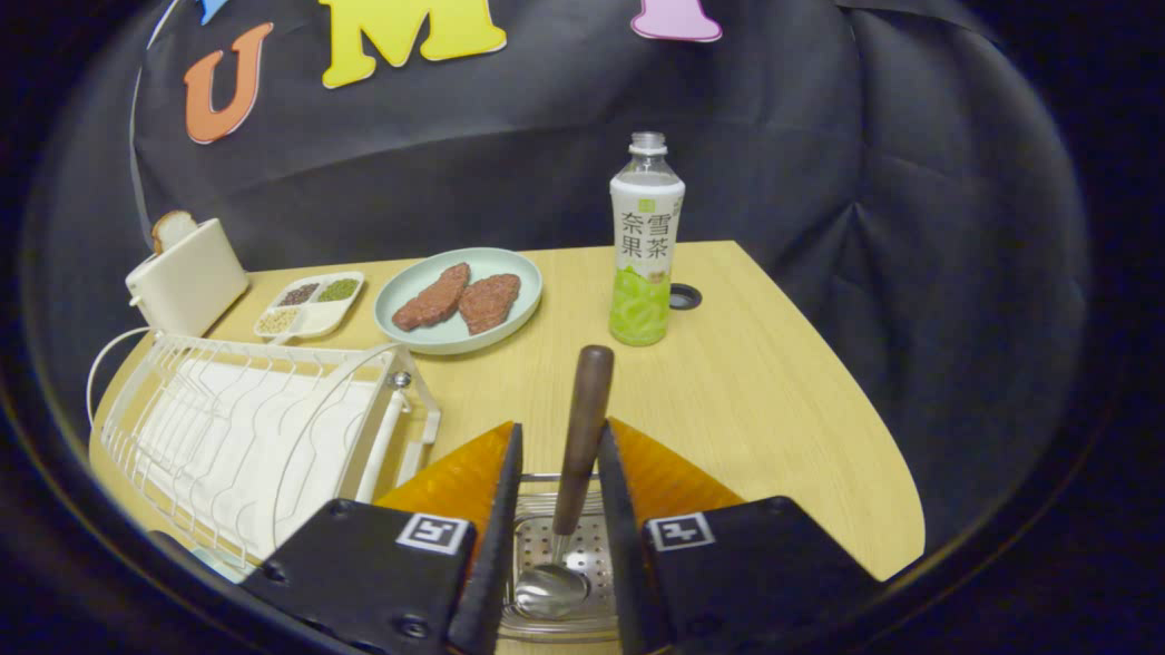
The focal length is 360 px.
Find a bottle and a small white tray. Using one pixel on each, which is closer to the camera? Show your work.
Bottle: at (648, 189), depth ≈ 25.3 cm
Small white tray: at (316, 315), depth ≈ 38.9 cm
Depths: 25.3 < 38.9
Closer to the camera: bottle
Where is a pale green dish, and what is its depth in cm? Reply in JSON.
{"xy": [450, 329], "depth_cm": 37.7}
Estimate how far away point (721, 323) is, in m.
0.37
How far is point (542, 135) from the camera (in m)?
0.53
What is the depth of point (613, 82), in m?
0.48
